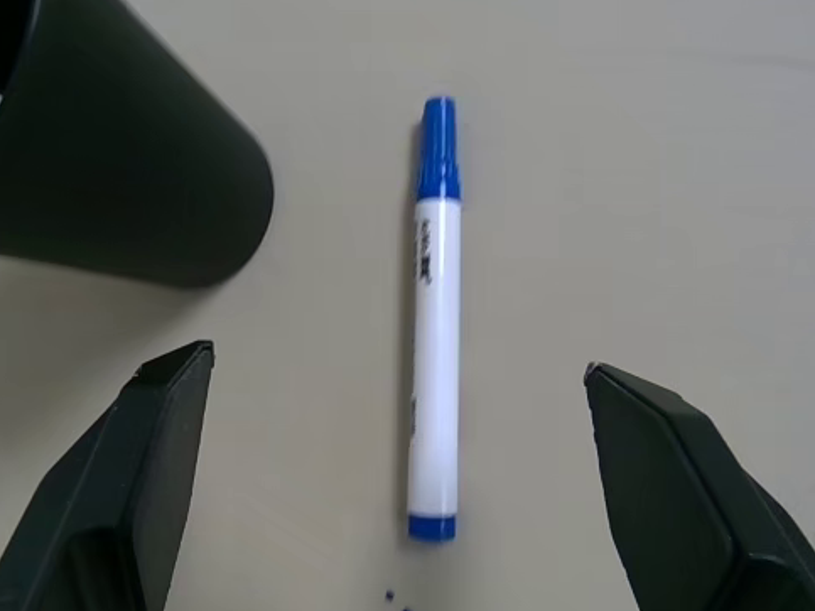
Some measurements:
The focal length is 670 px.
Q: How far is the marker located at (437, 213) from the blue cap located at (437, 174)? A rough figure will do. Reply in plain English.
A: Close to 1 cm.
Q: What is the real-world size of the marker located at (437, 213) at its longest? A rough figure will do. Reply in plain English.
A: It's about 13 cm long.
